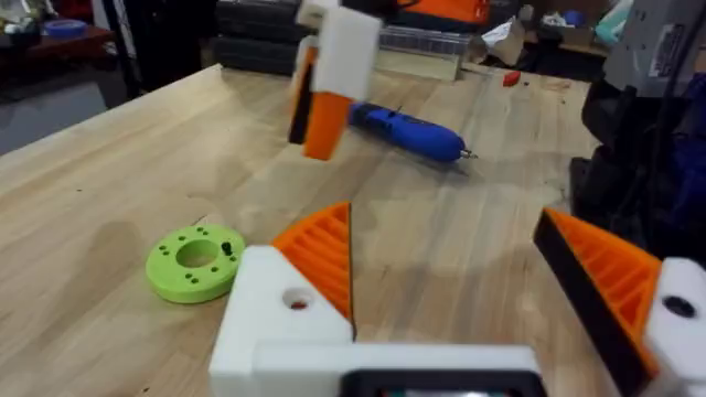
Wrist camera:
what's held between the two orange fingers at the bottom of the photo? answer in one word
nothing

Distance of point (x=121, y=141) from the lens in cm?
57.3 cm

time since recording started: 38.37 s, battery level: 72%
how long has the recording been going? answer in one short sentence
it's been going for 38.37 s.

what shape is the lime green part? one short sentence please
it's a round, flat ring with a hole in the middle.

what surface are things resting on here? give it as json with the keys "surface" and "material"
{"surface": "tabletop", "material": "wood"}

